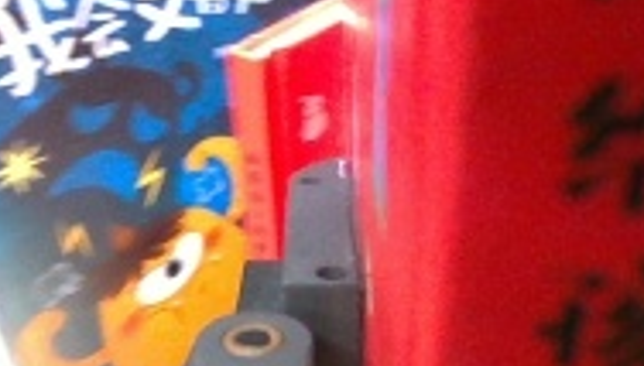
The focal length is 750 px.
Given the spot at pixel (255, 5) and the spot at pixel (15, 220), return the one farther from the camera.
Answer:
the spot at pixel (255, 5)
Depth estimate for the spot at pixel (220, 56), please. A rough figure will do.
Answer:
around 30 centimetres
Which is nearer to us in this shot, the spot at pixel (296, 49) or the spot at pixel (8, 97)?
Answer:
the spot at pixel (296, 49)
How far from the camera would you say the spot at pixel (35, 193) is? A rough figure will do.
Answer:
around 25 centimetres
